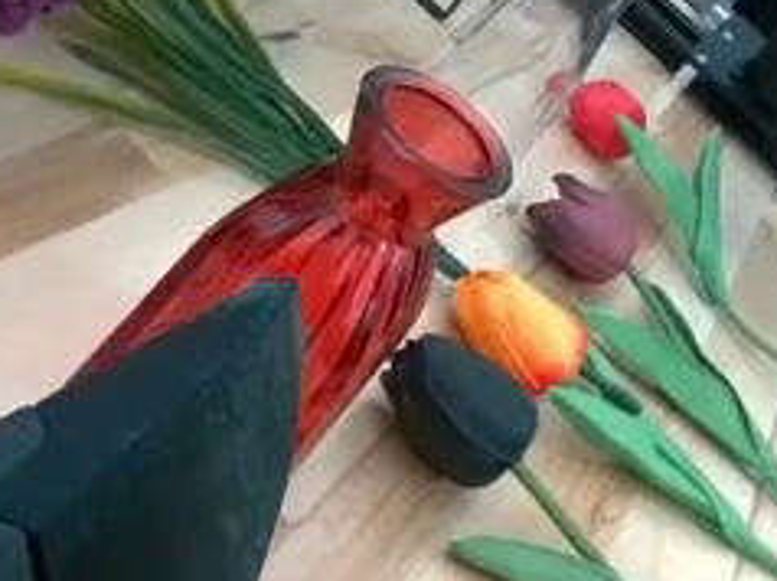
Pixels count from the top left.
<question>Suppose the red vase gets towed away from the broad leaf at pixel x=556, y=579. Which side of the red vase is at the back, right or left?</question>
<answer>right</answer>
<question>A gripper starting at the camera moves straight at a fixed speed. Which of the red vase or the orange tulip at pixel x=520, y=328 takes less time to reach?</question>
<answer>the red vase</answer>
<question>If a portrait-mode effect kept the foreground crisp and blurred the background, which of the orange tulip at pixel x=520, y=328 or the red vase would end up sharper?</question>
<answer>the red vase</answer>
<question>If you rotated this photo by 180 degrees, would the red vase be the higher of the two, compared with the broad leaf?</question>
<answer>no</answer>
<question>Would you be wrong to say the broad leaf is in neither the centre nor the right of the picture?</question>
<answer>yes</answer>
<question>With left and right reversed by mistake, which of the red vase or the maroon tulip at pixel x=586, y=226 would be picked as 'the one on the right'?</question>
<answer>the red vase</answer>
